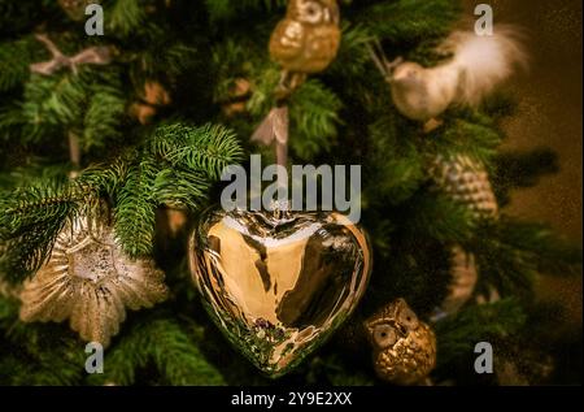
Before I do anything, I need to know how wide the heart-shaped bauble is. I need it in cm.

9.8 cm.

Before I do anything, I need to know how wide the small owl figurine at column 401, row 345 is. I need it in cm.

3.9 cm.

